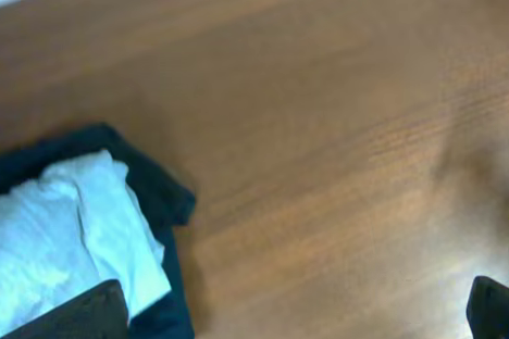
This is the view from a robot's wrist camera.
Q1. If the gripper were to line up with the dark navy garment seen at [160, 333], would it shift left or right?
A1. left

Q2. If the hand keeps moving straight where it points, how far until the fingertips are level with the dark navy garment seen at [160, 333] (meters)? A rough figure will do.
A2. ~0.19 meters

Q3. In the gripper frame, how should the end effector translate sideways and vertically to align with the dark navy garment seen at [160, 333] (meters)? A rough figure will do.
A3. 0.15 meters left, then 0.24 meters down

